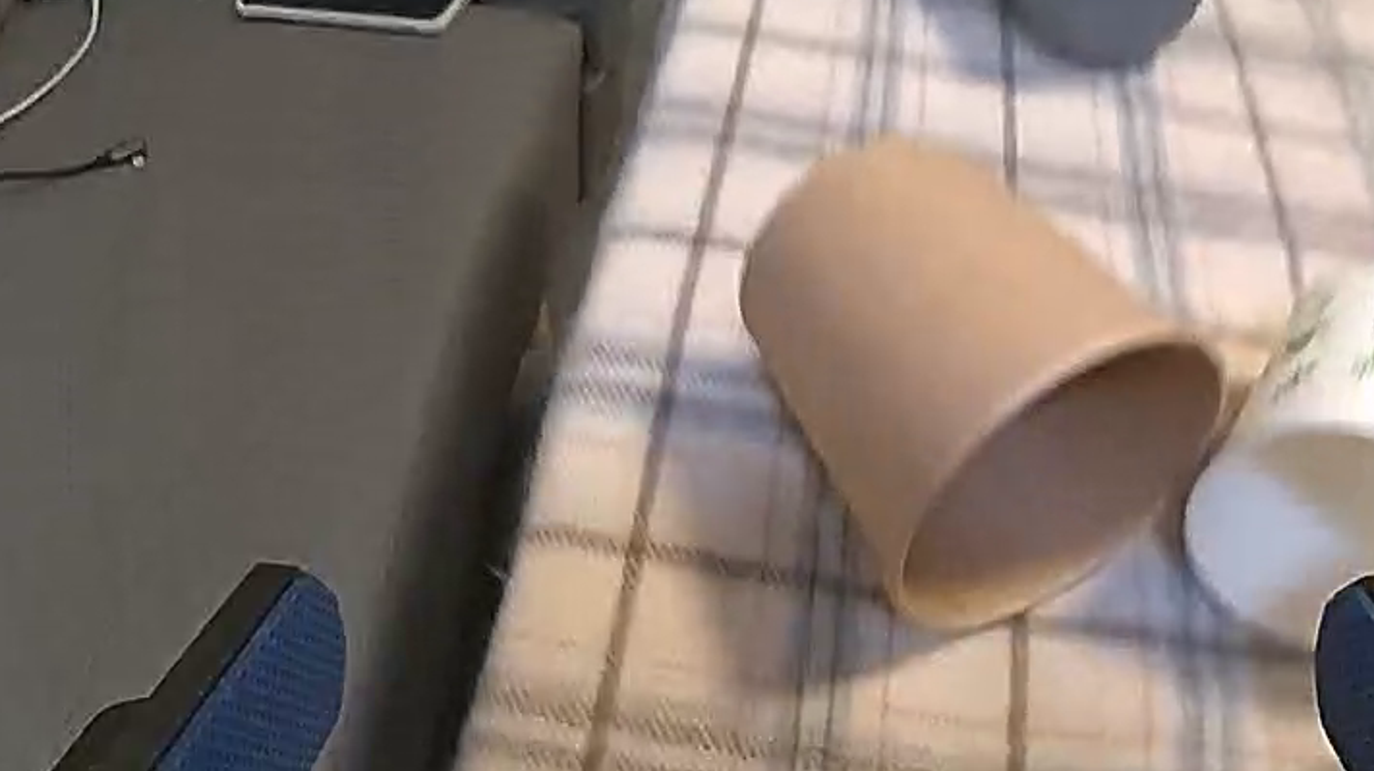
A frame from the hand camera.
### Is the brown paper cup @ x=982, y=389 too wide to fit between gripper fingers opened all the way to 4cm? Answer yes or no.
Yes.

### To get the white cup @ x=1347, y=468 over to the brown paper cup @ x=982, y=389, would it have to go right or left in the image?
Left.

